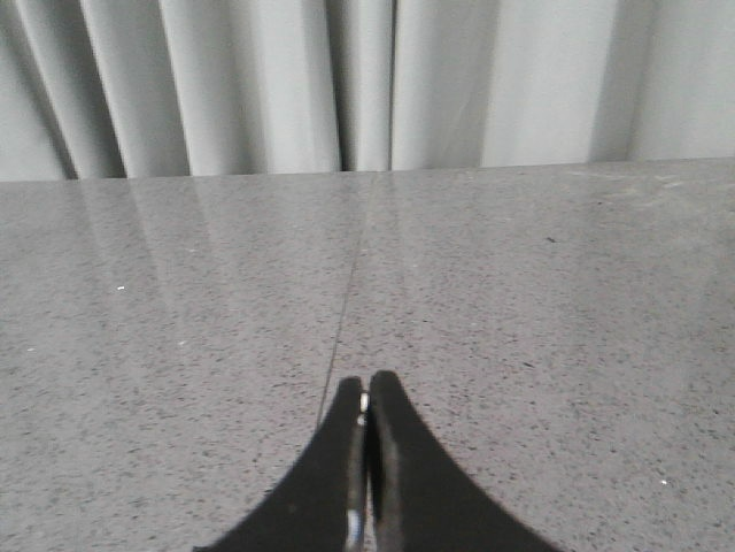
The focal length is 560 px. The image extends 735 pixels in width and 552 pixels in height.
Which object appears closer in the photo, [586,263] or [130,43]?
[586,263]

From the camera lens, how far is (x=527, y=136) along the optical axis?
2.185ft

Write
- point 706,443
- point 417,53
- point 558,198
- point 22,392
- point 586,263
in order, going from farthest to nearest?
point 417,53 → point 558,198 → point 586,263 → point 22,392 → point 706,443

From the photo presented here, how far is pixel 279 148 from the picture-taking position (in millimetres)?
687

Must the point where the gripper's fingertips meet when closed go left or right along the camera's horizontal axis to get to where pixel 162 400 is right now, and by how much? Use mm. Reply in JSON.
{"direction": "left", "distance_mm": 125}

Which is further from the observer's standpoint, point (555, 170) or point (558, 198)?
point (555, 170)

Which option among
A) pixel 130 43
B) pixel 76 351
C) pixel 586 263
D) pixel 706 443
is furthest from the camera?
pixel 130 43

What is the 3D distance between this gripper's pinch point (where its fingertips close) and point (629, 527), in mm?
196

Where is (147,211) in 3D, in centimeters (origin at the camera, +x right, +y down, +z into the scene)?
(-23.5, -5.6, 61.7)

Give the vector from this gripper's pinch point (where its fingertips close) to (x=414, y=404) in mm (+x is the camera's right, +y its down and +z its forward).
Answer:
(26, 50, 211)

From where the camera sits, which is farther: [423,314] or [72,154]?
[72,154]

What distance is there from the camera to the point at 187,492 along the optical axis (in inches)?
11.21

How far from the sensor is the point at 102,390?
35.8 centimetres

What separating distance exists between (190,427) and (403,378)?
0.419 feet

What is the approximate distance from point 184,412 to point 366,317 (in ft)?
0.455

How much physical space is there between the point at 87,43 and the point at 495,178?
50.0 cm

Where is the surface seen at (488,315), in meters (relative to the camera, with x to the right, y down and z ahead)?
(0.088, 0.037, 0.400)

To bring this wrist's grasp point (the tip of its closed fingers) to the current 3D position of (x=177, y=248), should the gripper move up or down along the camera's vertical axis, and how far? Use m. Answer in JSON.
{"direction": "up", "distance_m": 0.045}

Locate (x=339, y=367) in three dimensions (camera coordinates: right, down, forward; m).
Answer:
(-0.016, 0.067, 0.361)

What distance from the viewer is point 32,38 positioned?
631 millimetres

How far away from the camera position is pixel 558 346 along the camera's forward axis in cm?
36.5

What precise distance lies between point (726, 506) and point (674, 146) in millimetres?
511

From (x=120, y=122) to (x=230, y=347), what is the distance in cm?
42.7

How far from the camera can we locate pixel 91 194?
67.3 centimetres

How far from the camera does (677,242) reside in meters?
0.474

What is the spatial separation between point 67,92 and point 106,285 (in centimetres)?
32.4

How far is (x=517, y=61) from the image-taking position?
62.8 centimetres
